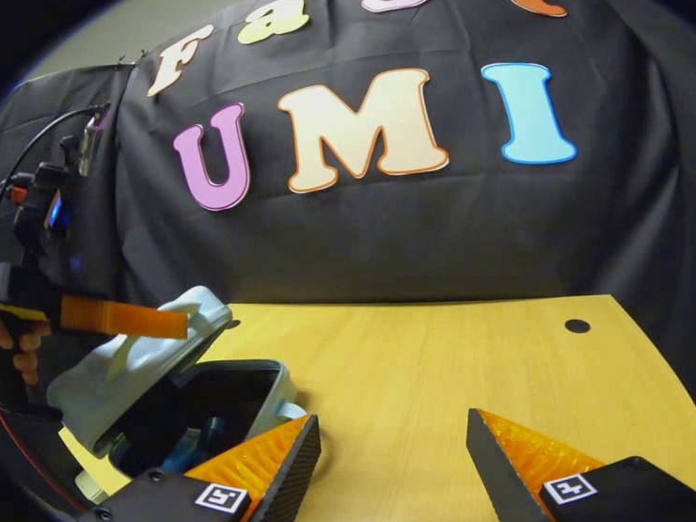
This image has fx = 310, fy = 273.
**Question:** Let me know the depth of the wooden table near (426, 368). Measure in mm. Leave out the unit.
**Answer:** 495

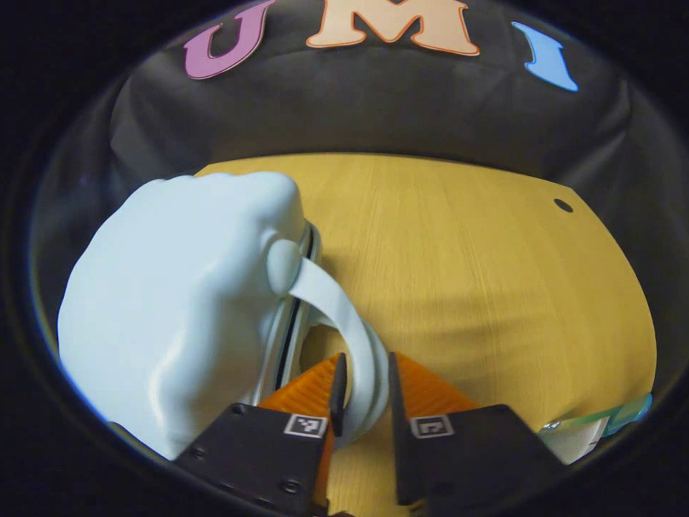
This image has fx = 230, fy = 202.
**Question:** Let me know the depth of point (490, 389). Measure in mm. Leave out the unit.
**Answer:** 156

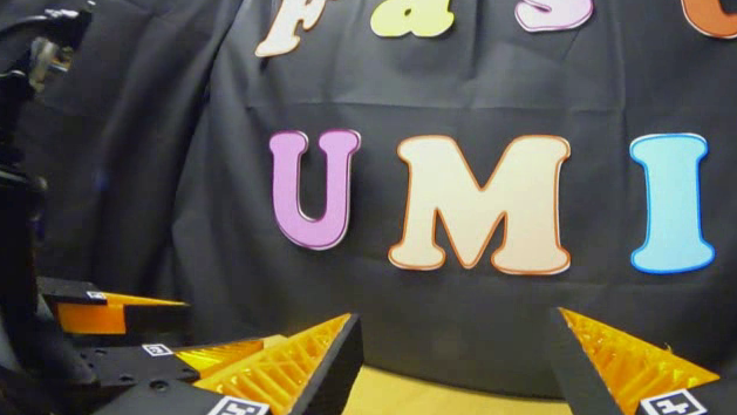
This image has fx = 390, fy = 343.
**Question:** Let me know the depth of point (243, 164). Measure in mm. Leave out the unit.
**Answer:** 1022

